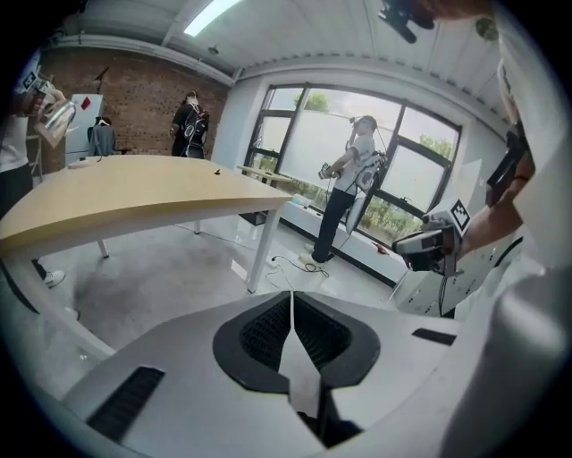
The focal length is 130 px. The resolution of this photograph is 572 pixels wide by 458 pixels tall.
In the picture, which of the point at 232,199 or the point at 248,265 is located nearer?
the point at 232,199

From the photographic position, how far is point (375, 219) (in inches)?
69.39

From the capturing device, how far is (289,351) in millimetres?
622

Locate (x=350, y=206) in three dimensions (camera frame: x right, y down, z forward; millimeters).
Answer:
(576, -205, 1176)

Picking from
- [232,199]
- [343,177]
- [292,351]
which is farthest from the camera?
[343,177]

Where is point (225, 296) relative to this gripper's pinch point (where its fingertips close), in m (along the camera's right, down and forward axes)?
(-0.431, 0.407, 0.697)

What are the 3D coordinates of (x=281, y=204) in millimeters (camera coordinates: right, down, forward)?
(-30, -113, 629)

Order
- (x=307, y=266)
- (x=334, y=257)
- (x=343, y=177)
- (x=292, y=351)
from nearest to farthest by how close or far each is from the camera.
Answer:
(x=292, y=351) → (x=343, y=177) → (x=307, y=266) → (x=334, y=257)

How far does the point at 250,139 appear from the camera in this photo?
252.9 centimetres

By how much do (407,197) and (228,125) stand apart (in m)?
3.649

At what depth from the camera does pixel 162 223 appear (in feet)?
0.777

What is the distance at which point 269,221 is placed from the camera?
26.78 inches

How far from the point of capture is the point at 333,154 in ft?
6.057

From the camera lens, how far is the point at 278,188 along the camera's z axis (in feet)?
8.206

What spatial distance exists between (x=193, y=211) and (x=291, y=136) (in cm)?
243.0

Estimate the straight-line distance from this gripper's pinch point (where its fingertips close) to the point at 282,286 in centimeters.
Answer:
105.9

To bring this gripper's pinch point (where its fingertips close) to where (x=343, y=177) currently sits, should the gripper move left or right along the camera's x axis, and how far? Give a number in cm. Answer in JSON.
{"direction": "right", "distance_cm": 47.9}

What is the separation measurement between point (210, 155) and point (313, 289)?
3619 mm

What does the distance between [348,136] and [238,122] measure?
87.50 inches

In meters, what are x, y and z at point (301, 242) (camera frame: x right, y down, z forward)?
(0.183, 0.202, 1.854)

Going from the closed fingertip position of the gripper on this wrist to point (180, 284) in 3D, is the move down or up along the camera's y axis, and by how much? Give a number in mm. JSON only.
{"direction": "down", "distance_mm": 327}

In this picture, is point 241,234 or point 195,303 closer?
point 195,303

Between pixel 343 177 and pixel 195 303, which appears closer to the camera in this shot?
pixel 195 303

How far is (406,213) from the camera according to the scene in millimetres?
1516

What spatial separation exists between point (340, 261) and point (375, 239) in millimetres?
639

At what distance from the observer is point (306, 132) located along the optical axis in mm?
1976

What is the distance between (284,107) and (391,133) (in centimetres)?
194.3
